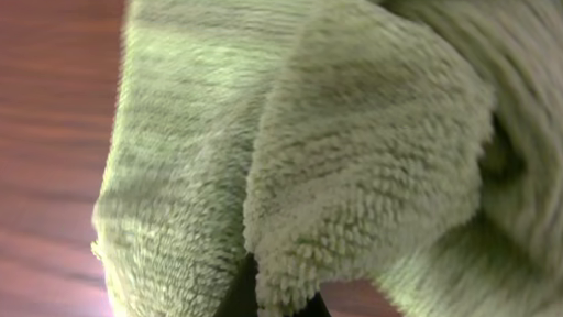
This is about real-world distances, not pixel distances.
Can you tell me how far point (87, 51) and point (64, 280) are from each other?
0.102 meters

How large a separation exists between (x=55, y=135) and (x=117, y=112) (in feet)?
0.102

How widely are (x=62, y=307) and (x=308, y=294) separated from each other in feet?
0.481

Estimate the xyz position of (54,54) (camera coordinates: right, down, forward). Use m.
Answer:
(-0.096, -0.044, 0.146)

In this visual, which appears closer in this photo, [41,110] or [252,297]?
[252,297]

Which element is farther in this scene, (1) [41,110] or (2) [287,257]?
(1) [41,110]

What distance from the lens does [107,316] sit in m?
0.160

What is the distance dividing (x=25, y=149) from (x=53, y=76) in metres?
0.035

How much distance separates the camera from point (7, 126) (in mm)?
152

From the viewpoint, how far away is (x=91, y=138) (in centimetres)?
14.9

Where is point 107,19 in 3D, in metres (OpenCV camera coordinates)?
(-0.072, -0.057, 0.142)

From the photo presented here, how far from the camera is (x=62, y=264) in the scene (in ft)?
0.520

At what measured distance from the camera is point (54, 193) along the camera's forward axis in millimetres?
154

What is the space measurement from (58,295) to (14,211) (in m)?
0.043

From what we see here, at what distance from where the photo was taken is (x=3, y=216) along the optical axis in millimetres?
158

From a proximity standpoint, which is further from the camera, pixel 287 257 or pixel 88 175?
pixel 88 175

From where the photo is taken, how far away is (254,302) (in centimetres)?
6.9

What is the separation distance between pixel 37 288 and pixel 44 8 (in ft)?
0.410

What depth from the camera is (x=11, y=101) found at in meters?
0.150

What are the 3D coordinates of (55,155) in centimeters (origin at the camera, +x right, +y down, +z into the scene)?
(-9.8, -0.1, 15.2)

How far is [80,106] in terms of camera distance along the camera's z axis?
148mm
